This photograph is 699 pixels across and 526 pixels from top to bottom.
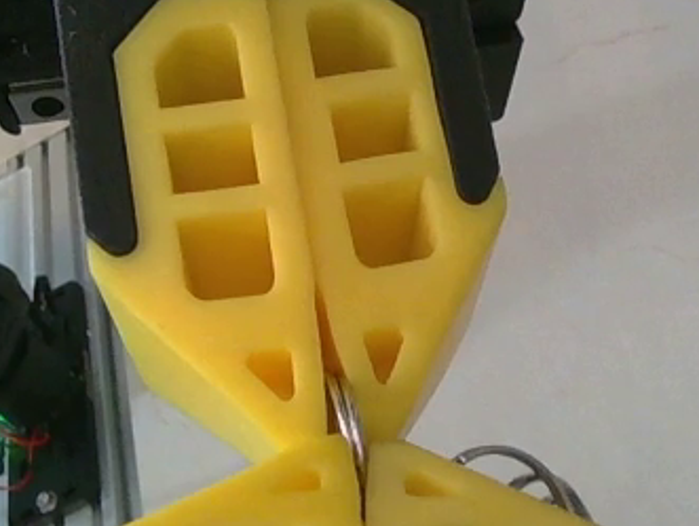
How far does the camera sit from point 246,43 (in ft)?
0.324

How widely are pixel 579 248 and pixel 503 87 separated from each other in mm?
391

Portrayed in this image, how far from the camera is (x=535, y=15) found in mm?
661

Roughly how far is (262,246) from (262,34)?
26 mm

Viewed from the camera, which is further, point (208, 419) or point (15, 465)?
point (15, 465)

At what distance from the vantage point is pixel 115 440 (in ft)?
1.976

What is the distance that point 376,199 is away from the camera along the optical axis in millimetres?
100

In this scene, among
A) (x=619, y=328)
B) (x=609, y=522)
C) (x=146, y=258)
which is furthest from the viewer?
(x=619, y=328)

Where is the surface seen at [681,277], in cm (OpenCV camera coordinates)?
(19.8, 0.8, 49.5)

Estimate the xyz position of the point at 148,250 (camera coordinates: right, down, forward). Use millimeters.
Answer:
(-23, -2, 95)

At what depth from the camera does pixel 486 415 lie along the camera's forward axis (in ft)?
1.641

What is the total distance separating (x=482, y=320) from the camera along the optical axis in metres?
0.535

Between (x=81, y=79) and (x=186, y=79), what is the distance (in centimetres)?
1.3

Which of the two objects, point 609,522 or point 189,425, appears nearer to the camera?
point 609,522

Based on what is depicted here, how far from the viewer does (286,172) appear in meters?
0.097

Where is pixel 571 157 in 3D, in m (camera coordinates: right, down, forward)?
(0.155, -0.074, 0.572)

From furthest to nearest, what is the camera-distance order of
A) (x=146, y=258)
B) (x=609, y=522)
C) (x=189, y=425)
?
(x=189, y=425) → (x=609, y=522) → (x=146, y=258)

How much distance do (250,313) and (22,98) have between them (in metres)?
0.080

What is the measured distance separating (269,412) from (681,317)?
1.439 feet

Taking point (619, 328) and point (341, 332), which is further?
point (619, 328)

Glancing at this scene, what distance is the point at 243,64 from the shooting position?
3.87 inches

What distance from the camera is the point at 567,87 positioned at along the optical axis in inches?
23.92

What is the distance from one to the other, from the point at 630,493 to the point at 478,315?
143 mm
